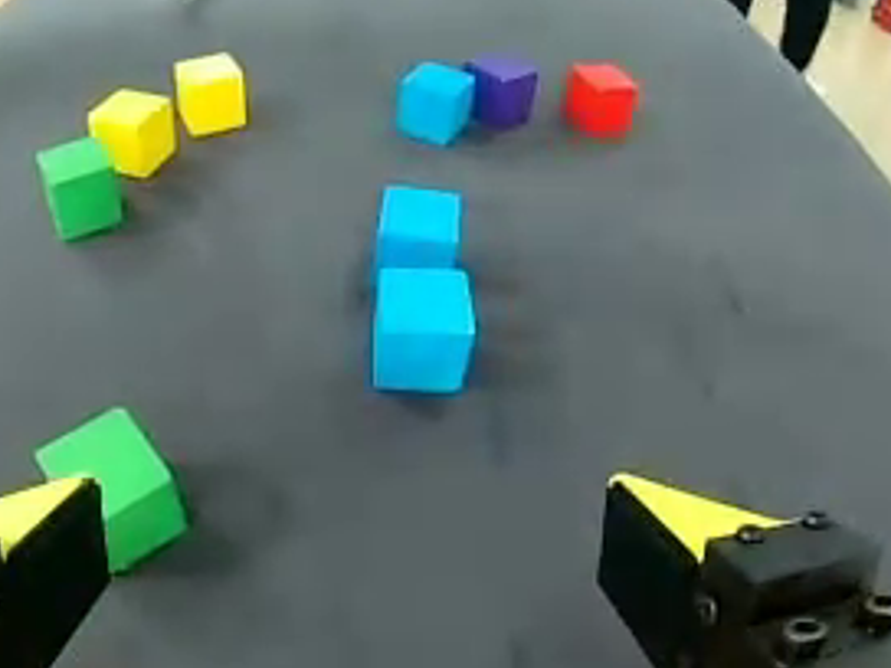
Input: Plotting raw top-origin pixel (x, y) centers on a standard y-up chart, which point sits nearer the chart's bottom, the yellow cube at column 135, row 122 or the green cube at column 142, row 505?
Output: The yellow cube.
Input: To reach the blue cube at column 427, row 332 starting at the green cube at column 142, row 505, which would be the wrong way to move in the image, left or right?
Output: Left.
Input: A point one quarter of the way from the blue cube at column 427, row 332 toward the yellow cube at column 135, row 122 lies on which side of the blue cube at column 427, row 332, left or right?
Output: Left.
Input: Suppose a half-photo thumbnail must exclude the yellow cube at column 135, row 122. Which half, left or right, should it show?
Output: Right.
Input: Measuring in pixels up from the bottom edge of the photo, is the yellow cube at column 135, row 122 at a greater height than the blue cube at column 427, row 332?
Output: Yes.
